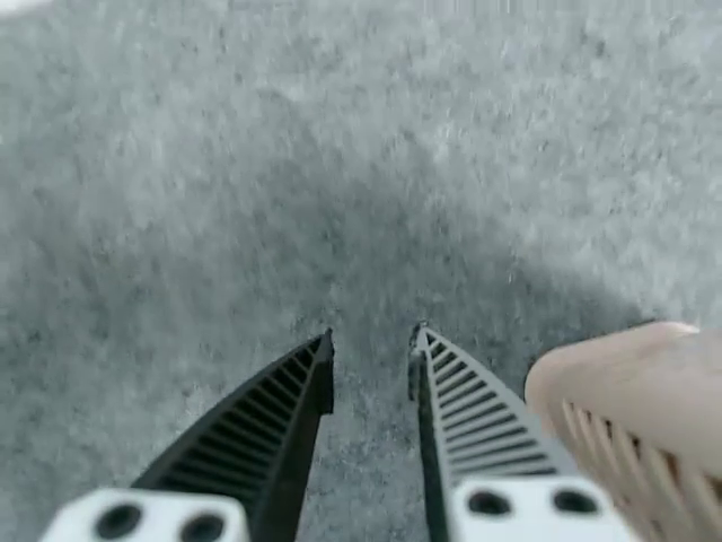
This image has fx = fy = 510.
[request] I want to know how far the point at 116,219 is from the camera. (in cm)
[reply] Somewhere near 21.0 centimetres.
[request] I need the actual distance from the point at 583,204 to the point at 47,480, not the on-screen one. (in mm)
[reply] 236 millimetres
